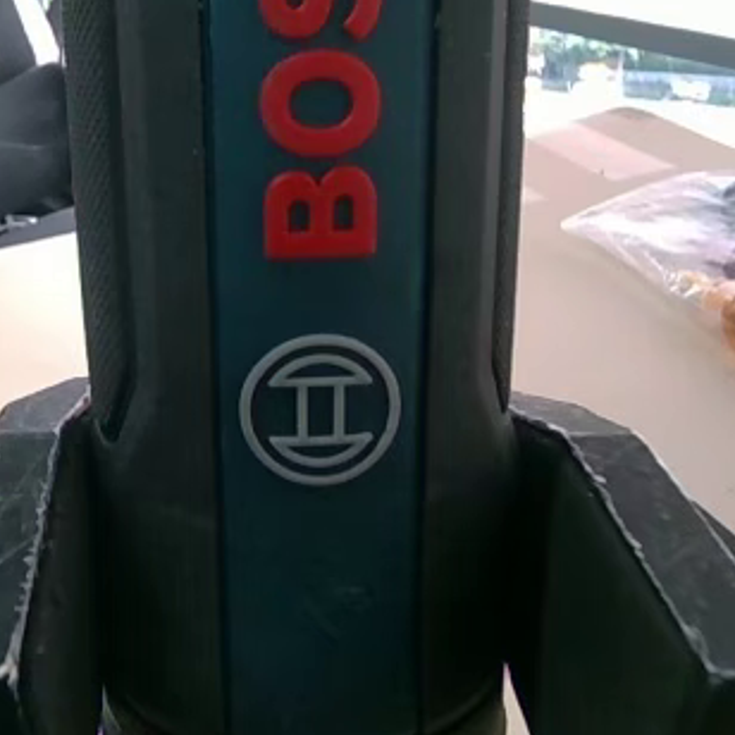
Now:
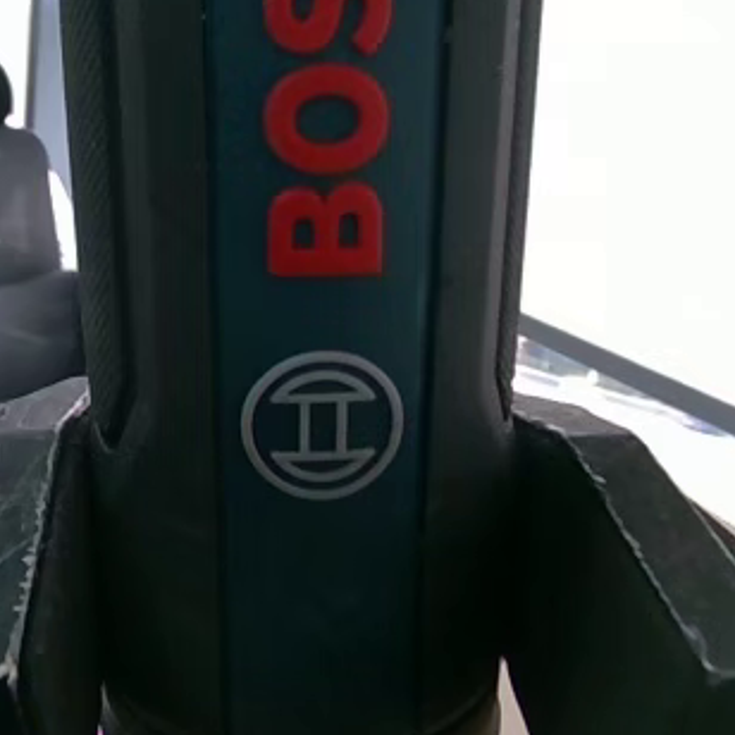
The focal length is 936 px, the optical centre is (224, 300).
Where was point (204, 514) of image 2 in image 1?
on the gripper
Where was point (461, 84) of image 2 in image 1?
on the gripper
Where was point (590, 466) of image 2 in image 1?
on the gripper
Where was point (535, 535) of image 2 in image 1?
on the gripper
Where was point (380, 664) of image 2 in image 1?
on the gripper
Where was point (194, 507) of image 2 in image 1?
on the gripper
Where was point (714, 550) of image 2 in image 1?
on the gripper
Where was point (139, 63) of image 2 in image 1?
on the gripper
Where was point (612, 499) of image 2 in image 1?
on the gripper
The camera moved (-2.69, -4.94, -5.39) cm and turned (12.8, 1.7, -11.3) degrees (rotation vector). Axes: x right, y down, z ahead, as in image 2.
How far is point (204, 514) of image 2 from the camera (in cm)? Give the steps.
Match in image 1: it moves with the camera, so can't triangulate
Depth by eye: about 7.1 cm
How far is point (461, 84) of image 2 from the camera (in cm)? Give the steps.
Match in image 1: it moves with the camera, so can't triangulate
Depth by eye: about 6.3 cm
